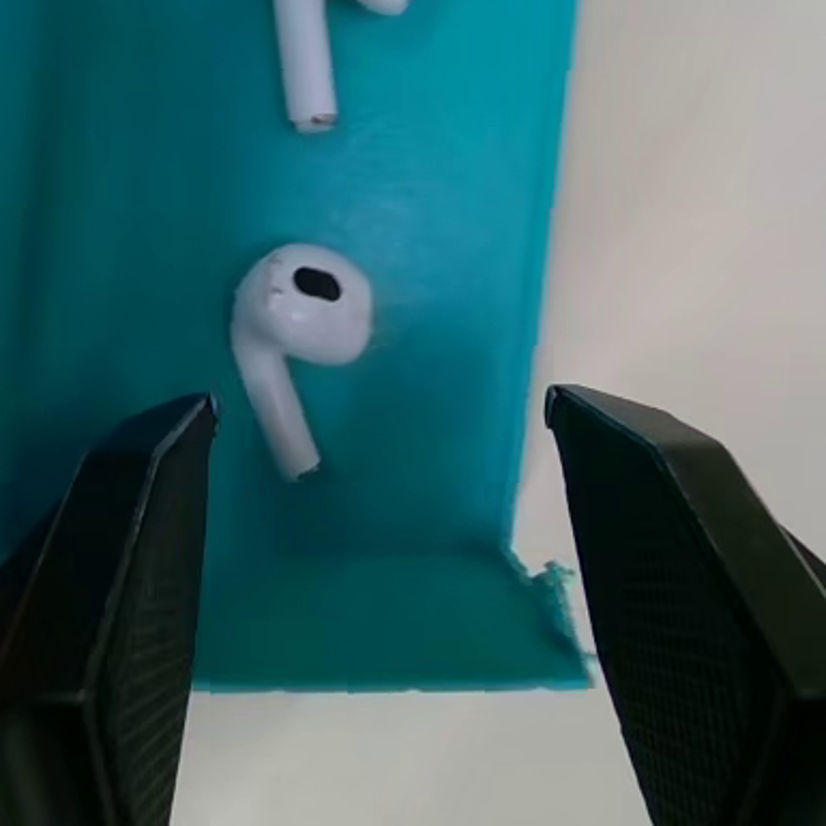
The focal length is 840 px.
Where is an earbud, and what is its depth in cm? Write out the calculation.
Position in the image: (284, 325)
Edges: (259, 422), (329, 251)
Size in pixels = sqrt((329 - 259)^2 + (422 - 251)^2) = 185 px
Actual size ≈ 2.7 cm
Depth = focal length * actual size / size in pixels = 840 * 2.7 / 185 = 12.3 cm
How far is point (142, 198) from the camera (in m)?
0.12
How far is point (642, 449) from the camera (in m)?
0.08
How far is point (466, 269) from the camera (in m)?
0.13
